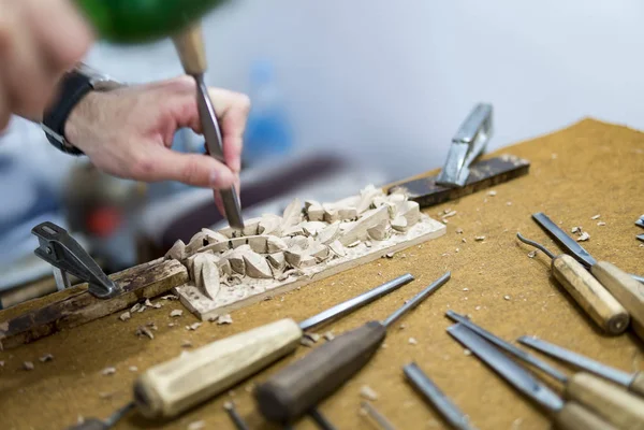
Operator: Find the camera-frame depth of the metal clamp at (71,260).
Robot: 78.0 cm
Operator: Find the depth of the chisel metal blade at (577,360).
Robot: 68.0 cm
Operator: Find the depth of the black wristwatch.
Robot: 73.5 cm
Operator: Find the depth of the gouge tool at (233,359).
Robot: 66.1 cm
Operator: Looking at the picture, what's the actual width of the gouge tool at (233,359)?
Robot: 3.1 cm
